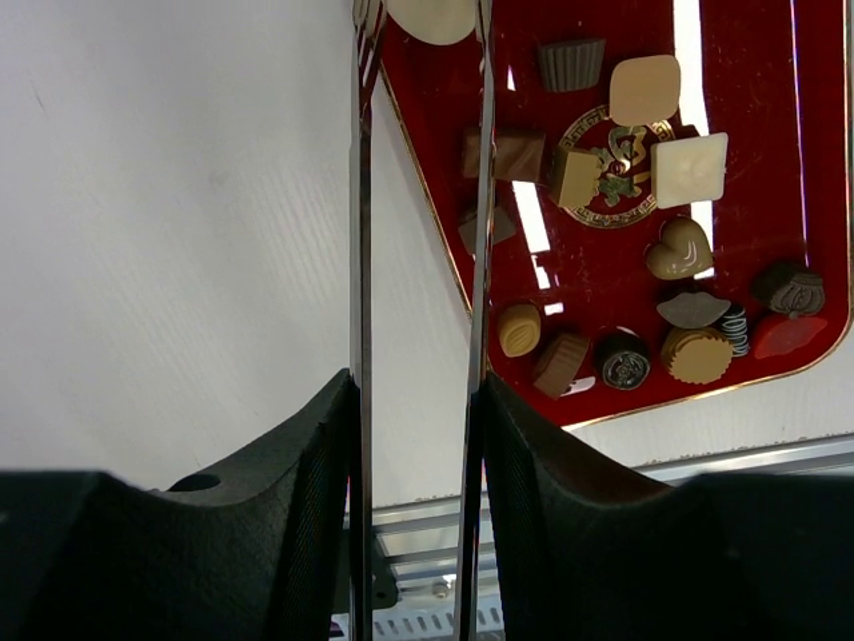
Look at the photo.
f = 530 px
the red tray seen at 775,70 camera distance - 0.211 metres.
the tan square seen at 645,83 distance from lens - 0.206 metres.
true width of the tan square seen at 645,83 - 0.027 metres.
